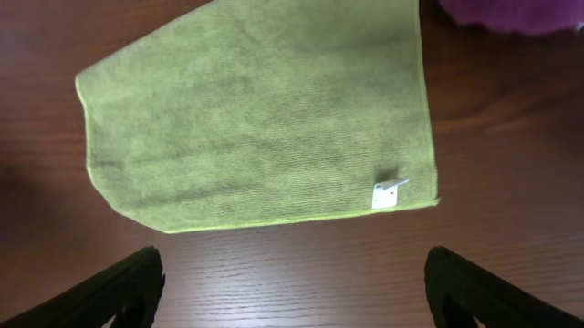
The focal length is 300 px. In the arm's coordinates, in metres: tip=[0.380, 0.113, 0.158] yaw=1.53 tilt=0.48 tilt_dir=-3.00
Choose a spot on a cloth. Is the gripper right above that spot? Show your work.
Cloth: at (256, 108)
Going straight down, the gripper lands at: (308, 210)
Error right in the image ≈ -0.047 m
Error up in the image ≈ 0.091 m
Image right, in the arm's axes = (cos(yaw), sin(yaw)) = (cos(1.53), sin(1.53)) = (0.041, 0.999)
Image up, in the arm's axes = (-sin(yaw), cos(yaw)) = (-0.999, 0.041)
Move = error right · image right + error up · image up = -0.047 · (0.041, 0.999) + 0.091 · (-0.999, 0.041) = (-0.093, -0.043) m
Target = tip + move = (0.380, 0.113) + (-0.093, -0.043) = (0.287, 0.070) m
Length of the move = √((-0.093)² + (-0.043)²) = 0.102 m
Lined up (within 0.02 m)? 0.102 ≥ 0.02, so no
